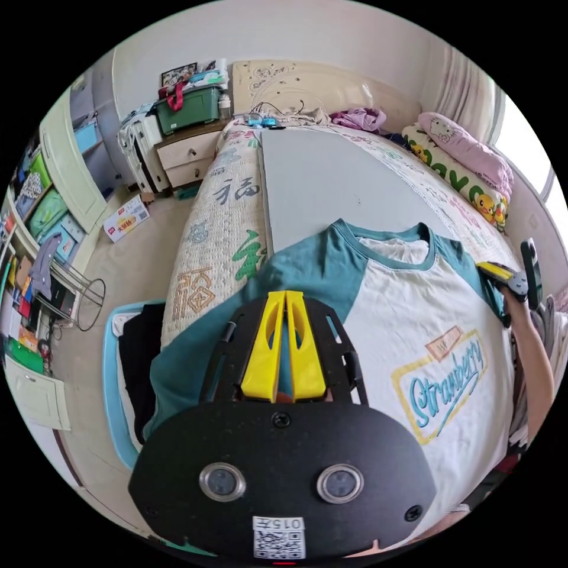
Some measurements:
The z-distance from the camera to pixel x=292, y=192 is 29.2 centimeters.
The camera is separated from pixel x=280, y=253 by 21.1 centimeters.
The camera sees pixel x=385, y=393 at a depth of 13.2 centimeters.
When pixel x=404, y=300 and pixel x=248, y=241 are compared by distance to the camera, the closer is pixel x=404, y=300.
The depth of pixel x=322, y=327 is 8.9 centimeters.
The depth of pixel x=340, y=348 is 7.6 centimeters.
